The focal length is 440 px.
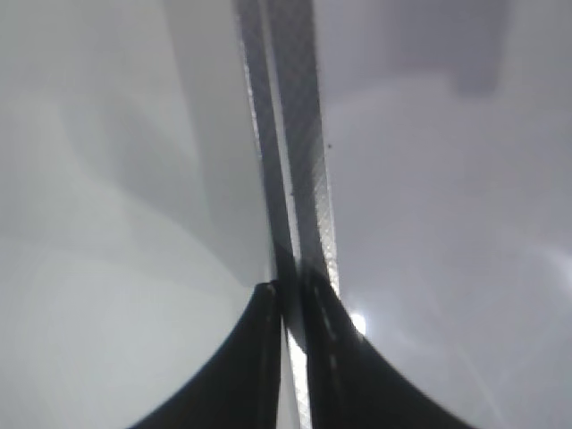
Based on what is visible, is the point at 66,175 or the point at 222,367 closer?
the point at 222,367

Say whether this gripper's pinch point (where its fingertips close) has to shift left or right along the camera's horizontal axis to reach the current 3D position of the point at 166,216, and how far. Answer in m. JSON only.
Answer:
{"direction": "left", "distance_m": 0.044}

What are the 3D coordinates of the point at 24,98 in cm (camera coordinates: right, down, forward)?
(-8.0, -3.1, 13.6)

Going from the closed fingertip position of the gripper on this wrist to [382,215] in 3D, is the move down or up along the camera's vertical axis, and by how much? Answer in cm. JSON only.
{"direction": "up", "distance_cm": 3.0}

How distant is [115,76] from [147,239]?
0.183 ft

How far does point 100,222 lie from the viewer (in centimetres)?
15.2

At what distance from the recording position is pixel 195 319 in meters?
0.170

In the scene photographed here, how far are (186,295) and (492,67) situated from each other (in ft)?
0.426

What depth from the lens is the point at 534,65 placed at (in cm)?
13.9

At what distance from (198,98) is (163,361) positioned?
0.105m

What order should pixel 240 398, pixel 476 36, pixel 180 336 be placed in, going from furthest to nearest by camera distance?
1. pixel 180 336
2. pixel 476 36
3. pixel 240 398

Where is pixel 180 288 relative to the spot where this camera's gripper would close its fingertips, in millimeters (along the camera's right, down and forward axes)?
(-42, -2, 44)

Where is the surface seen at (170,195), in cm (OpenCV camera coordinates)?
(-4.0, -0.2, 15.0)

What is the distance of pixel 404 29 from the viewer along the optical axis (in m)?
0.131

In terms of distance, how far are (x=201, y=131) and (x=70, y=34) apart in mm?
46

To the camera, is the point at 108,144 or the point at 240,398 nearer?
the point at 240,398

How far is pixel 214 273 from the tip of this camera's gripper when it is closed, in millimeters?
52

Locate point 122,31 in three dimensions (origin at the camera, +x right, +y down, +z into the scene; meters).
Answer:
(-0.048, -0.050, 0.131)

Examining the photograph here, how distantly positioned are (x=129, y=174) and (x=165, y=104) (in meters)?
0.027

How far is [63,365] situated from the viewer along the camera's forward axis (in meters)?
0.174

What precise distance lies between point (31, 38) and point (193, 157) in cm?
5.7

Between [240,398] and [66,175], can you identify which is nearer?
[240,398]

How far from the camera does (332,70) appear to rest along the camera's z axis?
132 mm

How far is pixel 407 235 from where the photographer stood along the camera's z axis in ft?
0.517

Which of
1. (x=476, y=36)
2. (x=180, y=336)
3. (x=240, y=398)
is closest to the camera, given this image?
(x=240, y=398)

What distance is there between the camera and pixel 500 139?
14.6cm

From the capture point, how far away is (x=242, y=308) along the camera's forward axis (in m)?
0.169
